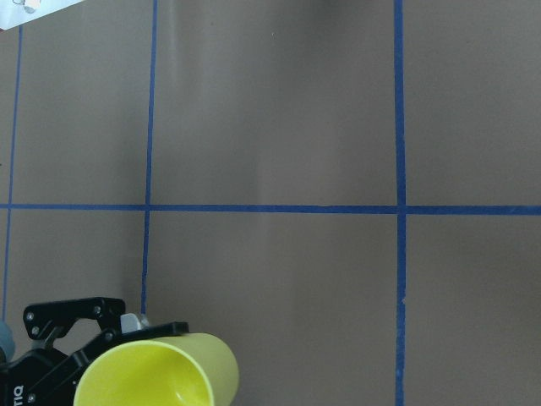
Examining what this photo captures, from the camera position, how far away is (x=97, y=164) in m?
0.685

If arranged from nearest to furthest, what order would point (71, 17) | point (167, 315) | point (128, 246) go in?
point (167, 315)
point (128, 246)
point (71, 17)

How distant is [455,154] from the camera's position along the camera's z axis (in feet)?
1.395

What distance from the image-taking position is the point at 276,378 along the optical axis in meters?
0.508

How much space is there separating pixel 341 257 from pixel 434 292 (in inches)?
4.31

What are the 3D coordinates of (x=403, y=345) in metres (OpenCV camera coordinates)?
(0.150, 0.162, 0.438)

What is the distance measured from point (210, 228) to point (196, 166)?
9.7 centimetres

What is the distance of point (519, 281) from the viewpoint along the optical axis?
0.392 m

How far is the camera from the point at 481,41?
419 millimetres

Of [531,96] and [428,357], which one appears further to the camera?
[428,357]

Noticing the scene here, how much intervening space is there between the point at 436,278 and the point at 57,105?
0.721m

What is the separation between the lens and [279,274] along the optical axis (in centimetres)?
51.4

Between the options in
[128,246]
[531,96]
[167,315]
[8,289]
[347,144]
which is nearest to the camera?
[531,96]

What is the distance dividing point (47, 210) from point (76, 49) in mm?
307

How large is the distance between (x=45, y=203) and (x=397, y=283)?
0.660 metres

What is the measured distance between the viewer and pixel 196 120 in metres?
0.590

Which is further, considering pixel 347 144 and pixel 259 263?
pixel 259 263

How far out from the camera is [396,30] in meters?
0.461

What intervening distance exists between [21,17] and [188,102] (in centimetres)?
50.6

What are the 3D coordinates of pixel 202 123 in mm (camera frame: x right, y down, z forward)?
(-102, -118, 584)

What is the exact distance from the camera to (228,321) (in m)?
0.546

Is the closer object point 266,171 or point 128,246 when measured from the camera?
point 266,171

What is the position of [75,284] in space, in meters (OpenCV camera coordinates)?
(-0.349, 0.148, 0.696)
